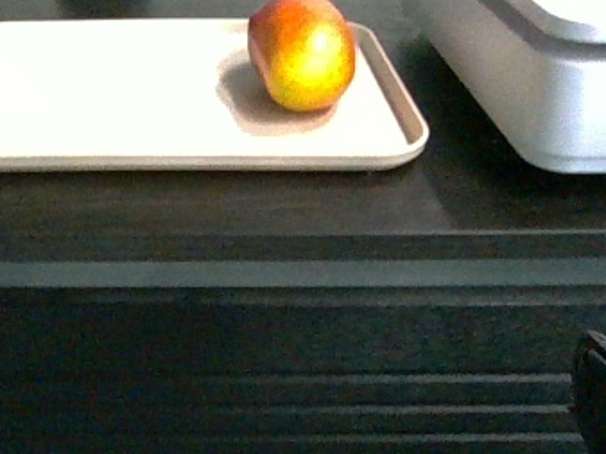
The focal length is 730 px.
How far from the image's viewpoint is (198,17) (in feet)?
1.952

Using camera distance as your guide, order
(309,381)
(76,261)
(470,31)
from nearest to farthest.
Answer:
(76,261)
(309,381)
(470,31)

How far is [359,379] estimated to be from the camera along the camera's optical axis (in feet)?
1.220

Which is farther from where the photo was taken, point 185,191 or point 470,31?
point 470,31

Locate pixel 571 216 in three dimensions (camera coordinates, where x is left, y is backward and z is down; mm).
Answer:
(-122, -351, -6)

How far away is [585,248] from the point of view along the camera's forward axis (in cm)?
34.3

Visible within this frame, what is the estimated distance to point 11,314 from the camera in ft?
1.098

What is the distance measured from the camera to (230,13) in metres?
0.606

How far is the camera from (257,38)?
43.0 cm

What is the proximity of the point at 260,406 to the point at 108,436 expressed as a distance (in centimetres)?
8.1

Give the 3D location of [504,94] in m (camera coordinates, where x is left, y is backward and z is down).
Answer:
(-0.100, -0.376, -0.067)

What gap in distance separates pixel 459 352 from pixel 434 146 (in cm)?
11.3

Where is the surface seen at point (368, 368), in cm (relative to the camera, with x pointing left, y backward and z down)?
(-3.1, -36.9, 7.0)

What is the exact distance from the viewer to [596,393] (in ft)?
0.300

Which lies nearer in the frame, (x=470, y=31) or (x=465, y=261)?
(x=465, y=261)

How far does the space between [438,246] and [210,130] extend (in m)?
0.149

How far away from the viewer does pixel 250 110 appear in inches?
17.15

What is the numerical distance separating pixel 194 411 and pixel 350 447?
0.283 feet

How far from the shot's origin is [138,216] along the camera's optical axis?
336 mm

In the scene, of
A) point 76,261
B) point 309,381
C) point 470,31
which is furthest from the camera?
point 470,31

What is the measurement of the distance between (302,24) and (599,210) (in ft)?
0.606

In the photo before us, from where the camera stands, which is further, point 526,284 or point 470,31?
point 470,31

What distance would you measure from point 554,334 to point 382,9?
1.134 ft
